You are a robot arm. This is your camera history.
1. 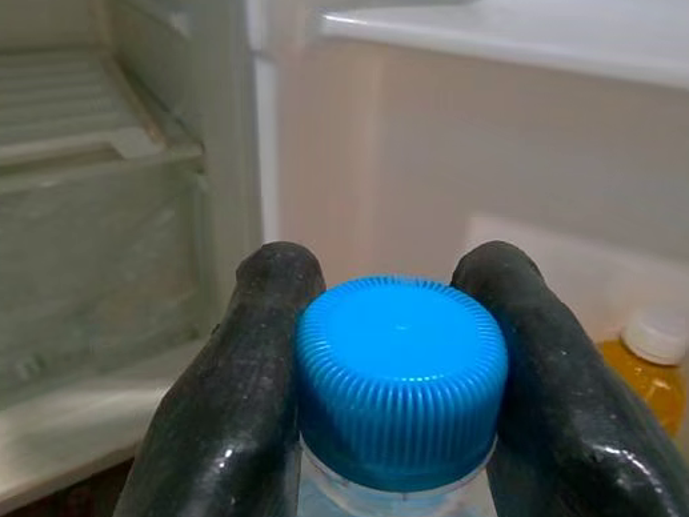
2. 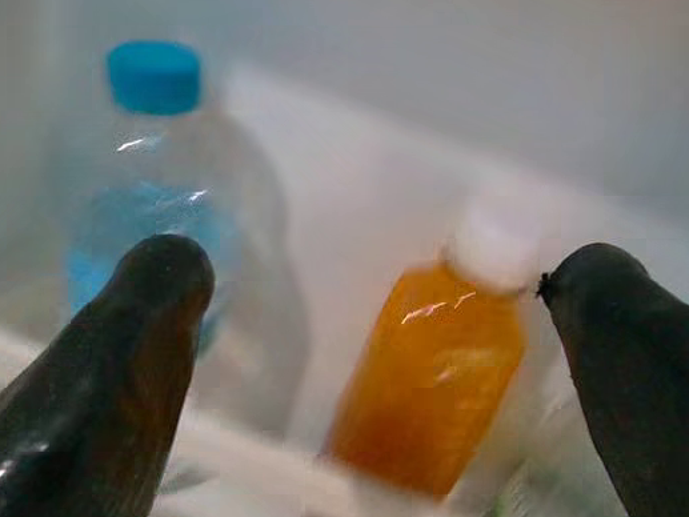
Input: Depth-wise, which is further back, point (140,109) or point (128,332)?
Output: point (140,109)
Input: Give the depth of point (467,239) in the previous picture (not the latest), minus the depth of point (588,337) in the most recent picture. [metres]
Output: 0.210 metres
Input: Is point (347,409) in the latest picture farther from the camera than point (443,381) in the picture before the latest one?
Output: yep
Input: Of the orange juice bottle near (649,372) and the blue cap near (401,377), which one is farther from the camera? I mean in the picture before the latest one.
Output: the orange juice bottle
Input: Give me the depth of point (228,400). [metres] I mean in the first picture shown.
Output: 0.060 metres
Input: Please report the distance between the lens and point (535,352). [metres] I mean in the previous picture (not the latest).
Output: 0.068 metres
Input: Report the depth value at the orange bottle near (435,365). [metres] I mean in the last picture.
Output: 0.170 metres
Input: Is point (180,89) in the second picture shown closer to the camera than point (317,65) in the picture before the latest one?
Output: yep
